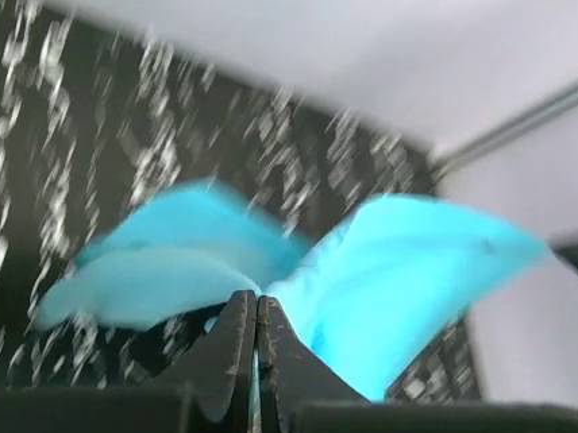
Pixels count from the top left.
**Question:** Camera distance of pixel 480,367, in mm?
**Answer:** Pixel 480,367 sits about 928 millimeters away.

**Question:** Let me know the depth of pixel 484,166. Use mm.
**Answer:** 1052 millimeters or so.

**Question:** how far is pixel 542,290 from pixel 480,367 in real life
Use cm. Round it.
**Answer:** The distance is about 17 centimeters.

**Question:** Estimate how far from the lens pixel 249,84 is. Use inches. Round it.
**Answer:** 32 inches, roughly.

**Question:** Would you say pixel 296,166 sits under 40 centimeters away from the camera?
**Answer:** no

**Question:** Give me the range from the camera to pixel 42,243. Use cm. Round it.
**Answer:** Looks like 54 centimeters.

